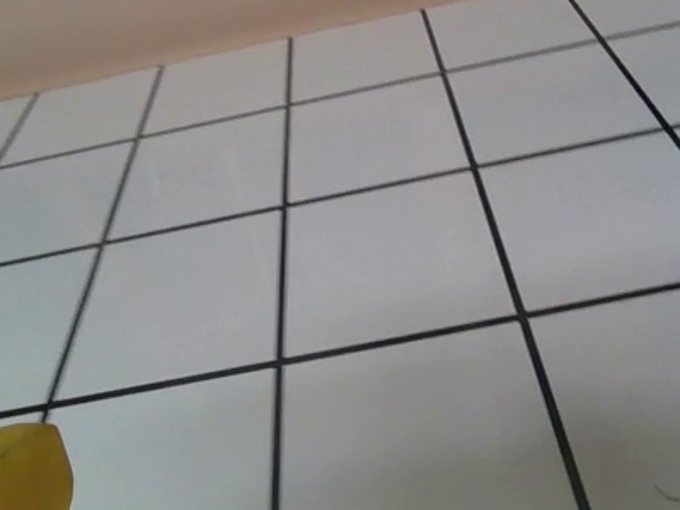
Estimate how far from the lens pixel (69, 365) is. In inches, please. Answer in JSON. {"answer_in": 12.0}
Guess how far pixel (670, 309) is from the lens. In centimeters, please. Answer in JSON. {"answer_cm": 25.3}
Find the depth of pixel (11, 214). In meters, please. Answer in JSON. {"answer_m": 0.406}
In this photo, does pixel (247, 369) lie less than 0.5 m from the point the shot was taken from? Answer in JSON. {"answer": true}
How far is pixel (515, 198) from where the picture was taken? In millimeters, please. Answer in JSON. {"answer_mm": 316}
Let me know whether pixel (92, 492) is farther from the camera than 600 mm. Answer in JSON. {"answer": false}
